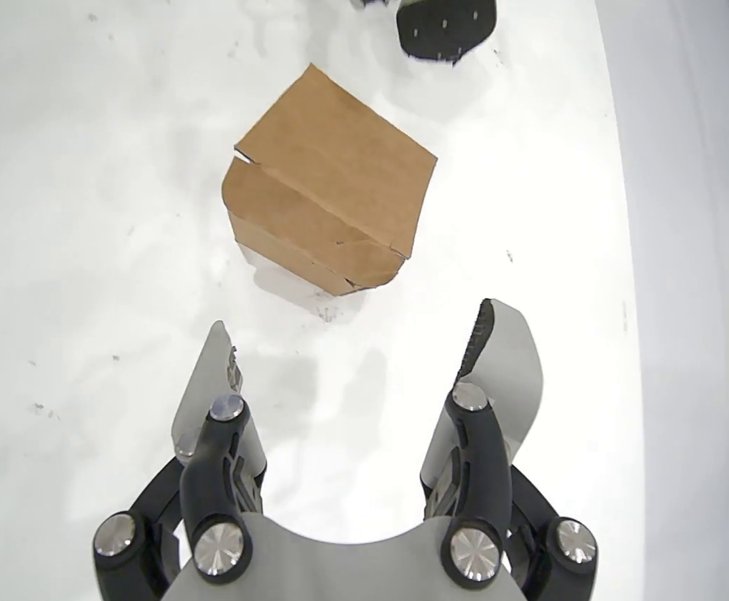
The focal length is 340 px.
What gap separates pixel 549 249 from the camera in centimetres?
31.4

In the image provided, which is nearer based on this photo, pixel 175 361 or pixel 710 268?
pixel 175 361

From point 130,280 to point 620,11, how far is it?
2032 mm

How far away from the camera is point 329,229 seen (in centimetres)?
16.3

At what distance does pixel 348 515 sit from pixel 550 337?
0.758 ft

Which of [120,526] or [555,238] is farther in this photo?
[555,238]

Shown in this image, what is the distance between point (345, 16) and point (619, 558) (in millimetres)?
571

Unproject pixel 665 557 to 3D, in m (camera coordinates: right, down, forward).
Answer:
(1.307, 1.109, 1.340)

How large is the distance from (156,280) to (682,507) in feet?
6.97

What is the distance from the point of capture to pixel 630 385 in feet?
1.12

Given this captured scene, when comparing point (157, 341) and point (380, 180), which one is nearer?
point (380, 180)

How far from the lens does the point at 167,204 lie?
0.737ft

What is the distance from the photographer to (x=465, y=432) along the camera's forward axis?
0.07 meters

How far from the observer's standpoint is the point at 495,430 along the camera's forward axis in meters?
0.07

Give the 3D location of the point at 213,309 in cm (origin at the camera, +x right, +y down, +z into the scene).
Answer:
(-10.6, 0.8, 23.0)

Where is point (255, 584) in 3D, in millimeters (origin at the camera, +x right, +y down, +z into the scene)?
(-18, 47, 53)

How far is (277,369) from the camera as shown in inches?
9.48

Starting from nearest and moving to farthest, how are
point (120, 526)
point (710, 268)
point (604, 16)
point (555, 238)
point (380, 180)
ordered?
point (120, 526), point (380, 180), point (555, 238), point (604, 16), point (710, 268)

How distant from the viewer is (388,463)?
0.26 metres

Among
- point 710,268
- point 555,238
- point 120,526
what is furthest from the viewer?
point 710,268

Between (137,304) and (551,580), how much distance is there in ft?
0.81

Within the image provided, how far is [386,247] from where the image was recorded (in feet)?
0.55

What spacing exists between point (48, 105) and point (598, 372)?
1.579 ft
